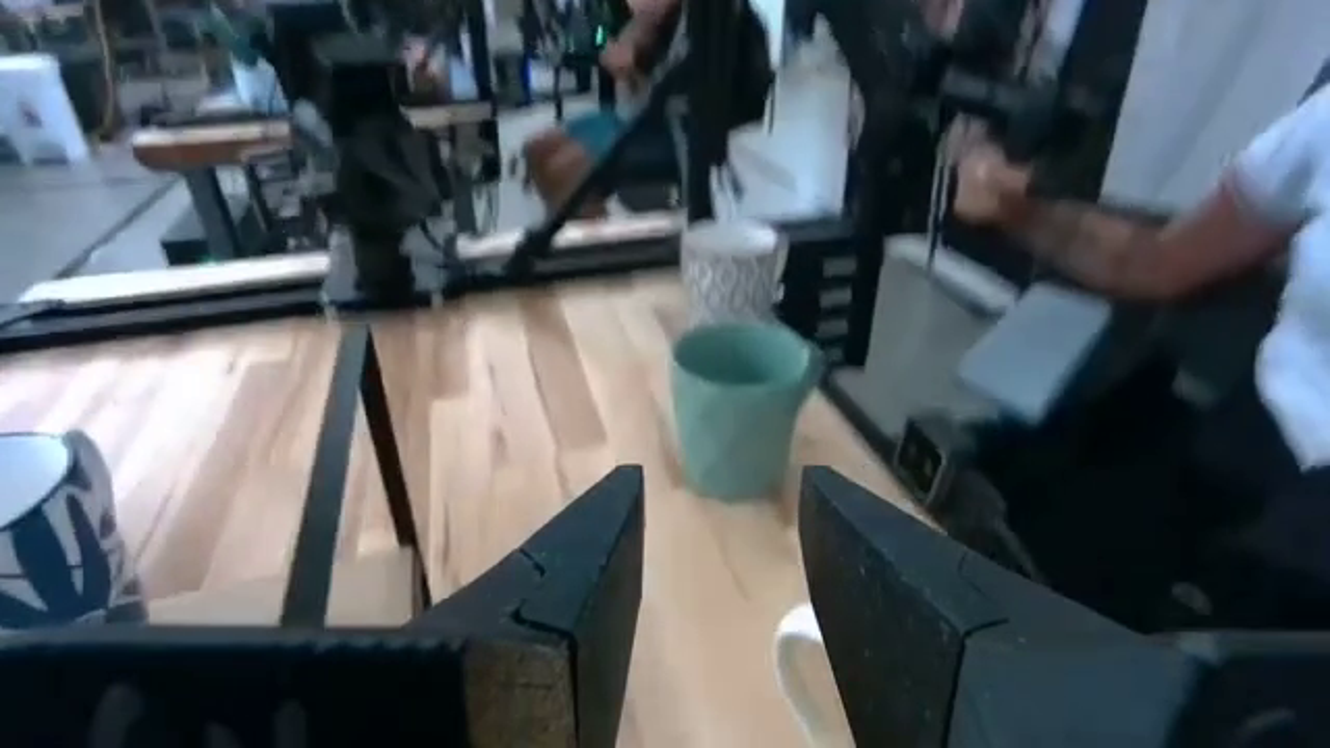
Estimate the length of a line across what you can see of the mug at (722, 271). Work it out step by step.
Real size: about 8.7 cm
Endpoints: (683, 274), (782, 268)
Apparent size = sqrt((782 - 683)^2 + (274 - 268)^2) = 99 px
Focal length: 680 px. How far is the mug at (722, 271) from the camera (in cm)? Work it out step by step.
Depth = focal length * real size / apparent size = 680 * 8.7 / 99 = 59.8 cm
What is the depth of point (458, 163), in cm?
55.6
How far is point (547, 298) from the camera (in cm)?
73.3
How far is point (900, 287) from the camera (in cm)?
265.8
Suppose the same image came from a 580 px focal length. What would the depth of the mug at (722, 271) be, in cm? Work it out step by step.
Depth = focal length * real size / apparent size = 580 * 8.7 / 99 = 51.0 cm
